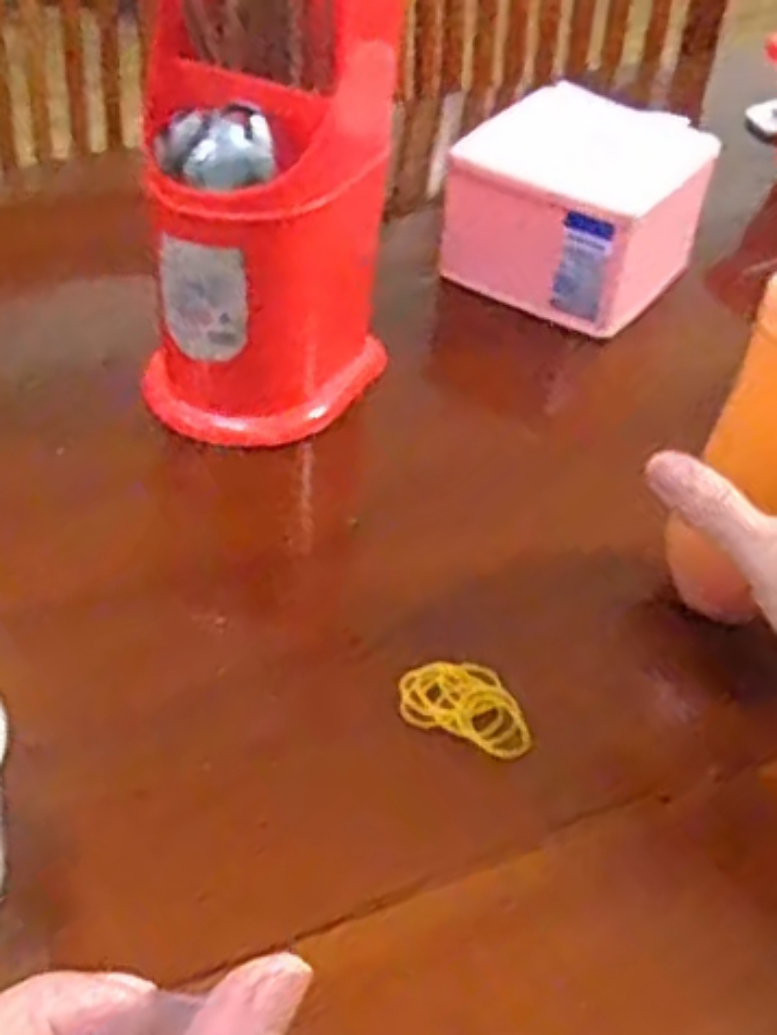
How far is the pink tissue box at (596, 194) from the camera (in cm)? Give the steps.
Opposite edges: (446, 160), (696, 237)
Real size ≈ 16.7 cm
Size in the image = √((696 − 446)² + (237 − 160)²) = 262 px
Focal length ≈ 1230 px
Depth = focal length × real size ÷ size in the image = 1230 × 16.7 ÷ 262 = 78.4 cm
